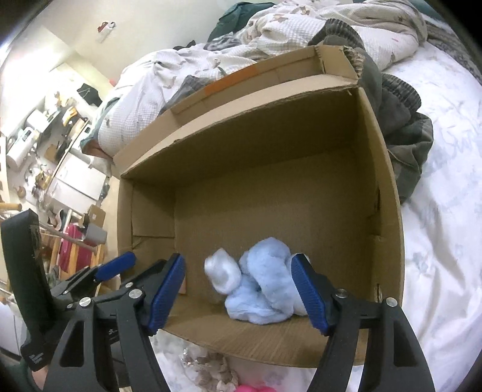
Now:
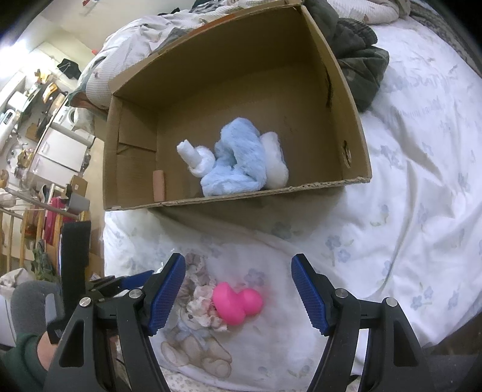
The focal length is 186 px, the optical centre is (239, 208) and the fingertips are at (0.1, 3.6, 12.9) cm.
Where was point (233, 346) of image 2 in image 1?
out of view
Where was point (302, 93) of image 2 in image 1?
[340, 197]
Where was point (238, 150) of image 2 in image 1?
[266, 289]
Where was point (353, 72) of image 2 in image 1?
[399, 167]
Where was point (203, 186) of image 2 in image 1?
[229, 311]
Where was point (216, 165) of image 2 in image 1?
[241, 285]
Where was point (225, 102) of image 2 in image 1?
[251, 199]
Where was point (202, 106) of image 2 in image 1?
[225, 199]
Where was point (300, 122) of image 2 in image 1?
[335, 236]
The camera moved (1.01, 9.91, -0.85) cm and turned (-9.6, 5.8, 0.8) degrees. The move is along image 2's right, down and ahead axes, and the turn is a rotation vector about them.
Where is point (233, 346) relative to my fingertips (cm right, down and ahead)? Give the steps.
Same point in image 1: out of view, so can't triangulate
Depth ≈ 17.1 cm
Right of the camera ≈ -0.7 cm
Down from the camera ≈ 15.9 cm
Offset = (right, down, depth) - fingertips = (-0.7, 15.9, 17.1) - (0.1, 3.6, 12.9) = (-0.8, 12.3, 4.2) cm
Would closing now pinch that exact spot? no
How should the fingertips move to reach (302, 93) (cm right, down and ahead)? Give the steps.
Same point in image 1: (340, 197)
Lens distortion: too large to triangulate
Depth ≈ 18.9 cm
Right of the camera ≈ 7.8 cm
Down from the camera ≈ -14.3 cm
Offset = (right, down, depth) - fingertips = (7.8, -14.3, 18.9) - (0.1, 3.6, 12.9) = (7.7, -17.9, 6.0) cm
Would closing now pinch that exact spot? no
